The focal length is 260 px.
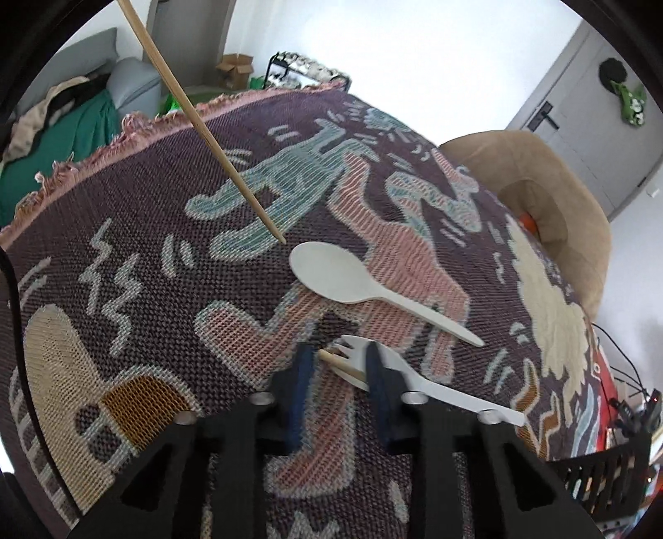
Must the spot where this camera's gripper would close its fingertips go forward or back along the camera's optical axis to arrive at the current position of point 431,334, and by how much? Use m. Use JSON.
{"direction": "forward", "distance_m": 0.033}

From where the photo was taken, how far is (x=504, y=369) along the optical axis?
0.170 meters

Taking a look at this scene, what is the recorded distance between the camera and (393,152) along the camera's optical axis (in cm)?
28.3

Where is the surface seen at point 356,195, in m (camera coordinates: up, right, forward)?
(0.077, 0.018, 0.207)

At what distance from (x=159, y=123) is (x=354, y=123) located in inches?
9.69

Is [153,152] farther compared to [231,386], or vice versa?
[153,152]

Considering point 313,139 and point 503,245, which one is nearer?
point 313,139

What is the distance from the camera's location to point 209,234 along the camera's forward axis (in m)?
0.144

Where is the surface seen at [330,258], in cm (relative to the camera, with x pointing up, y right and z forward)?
(1.6, -0.3, 15.4)

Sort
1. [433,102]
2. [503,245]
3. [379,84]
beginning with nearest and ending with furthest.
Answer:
[503,245], [433,102], [379,84]

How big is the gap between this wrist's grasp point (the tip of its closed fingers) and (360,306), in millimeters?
37

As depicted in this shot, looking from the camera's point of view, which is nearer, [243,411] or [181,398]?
[243,411]

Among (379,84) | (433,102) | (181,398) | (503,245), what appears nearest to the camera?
(181,398)

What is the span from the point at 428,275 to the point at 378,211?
6.7cm

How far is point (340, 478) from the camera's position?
0.330 feet

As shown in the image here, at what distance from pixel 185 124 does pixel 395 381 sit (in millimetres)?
288

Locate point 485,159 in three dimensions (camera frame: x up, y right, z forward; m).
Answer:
(0.300, 0.357, 0.478)

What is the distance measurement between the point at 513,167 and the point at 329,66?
162.4cm

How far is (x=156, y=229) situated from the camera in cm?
13.2

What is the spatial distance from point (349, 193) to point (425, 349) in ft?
0.444

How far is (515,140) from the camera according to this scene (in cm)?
43.6

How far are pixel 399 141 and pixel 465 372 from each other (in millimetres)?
307

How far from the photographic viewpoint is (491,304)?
0.203 m

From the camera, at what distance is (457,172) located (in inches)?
13.08

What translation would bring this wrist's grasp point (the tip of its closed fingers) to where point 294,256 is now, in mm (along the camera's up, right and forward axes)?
(53, -25, 16)

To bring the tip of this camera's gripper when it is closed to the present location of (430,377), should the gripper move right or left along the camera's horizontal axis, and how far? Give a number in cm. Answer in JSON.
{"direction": "right", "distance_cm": 5.9}

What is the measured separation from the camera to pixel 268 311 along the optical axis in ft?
0.439
